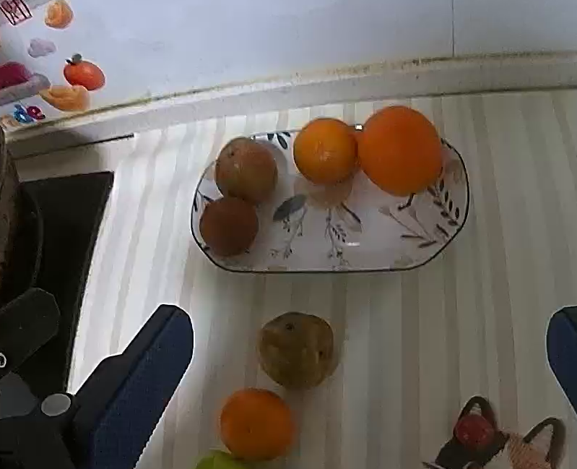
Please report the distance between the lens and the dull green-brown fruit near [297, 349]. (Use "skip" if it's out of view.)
Roughly 33.9 cm
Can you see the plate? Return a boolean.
True
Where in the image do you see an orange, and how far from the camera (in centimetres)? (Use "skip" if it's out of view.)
[256, 425], 33.4 cm
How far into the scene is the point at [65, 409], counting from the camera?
Roughly 7.4 cm
